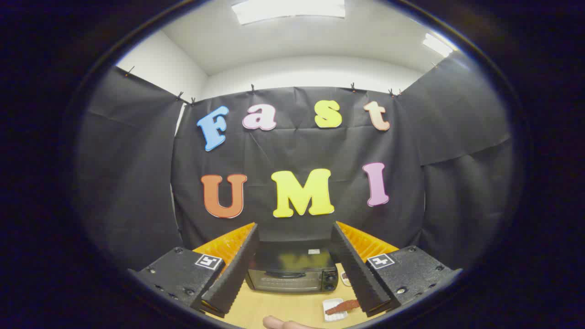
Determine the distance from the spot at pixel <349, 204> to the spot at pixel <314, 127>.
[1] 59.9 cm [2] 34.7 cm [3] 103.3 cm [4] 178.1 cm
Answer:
1
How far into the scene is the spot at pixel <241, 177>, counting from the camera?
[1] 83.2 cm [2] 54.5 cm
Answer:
1
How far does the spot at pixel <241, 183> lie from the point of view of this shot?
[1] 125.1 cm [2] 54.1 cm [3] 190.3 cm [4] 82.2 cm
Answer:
4
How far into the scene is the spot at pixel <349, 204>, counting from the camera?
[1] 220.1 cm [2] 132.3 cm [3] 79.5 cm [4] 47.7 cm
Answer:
3
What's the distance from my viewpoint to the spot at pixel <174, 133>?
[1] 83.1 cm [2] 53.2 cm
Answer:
1
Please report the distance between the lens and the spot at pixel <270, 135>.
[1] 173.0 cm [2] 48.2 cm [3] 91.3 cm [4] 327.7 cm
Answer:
3
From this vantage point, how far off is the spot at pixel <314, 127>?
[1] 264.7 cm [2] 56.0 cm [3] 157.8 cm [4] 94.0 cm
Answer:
4
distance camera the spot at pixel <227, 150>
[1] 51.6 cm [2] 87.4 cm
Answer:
2
